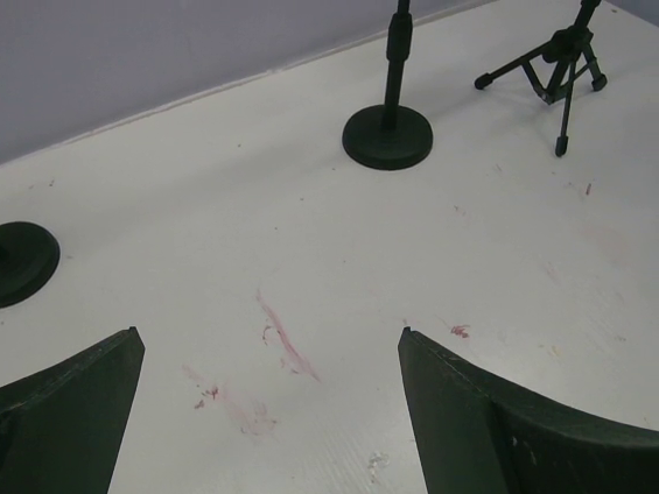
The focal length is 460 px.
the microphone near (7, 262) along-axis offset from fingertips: 244 mm.
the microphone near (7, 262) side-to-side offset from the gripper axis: Left 291 mm.
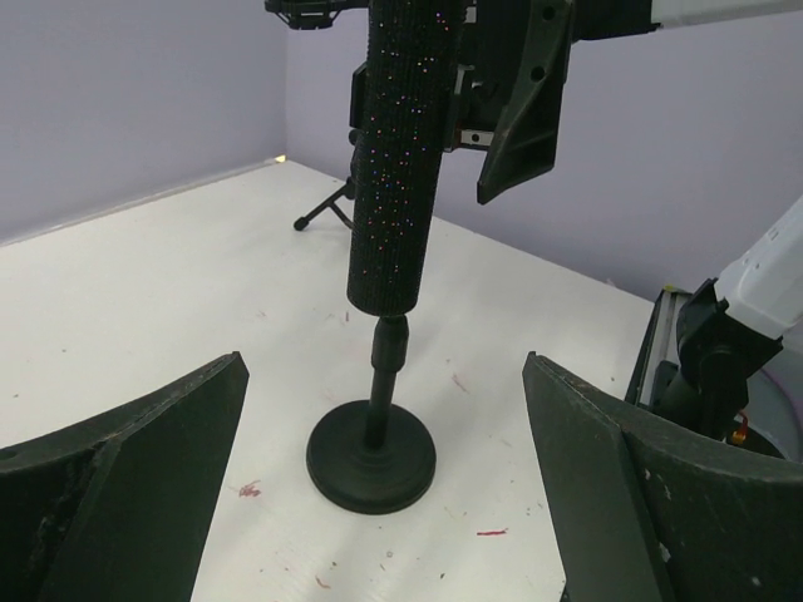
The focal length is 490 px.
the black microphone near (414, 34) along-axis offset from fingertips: 128 mm.
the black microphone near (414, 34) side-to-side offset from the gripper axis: Right 10 mm.
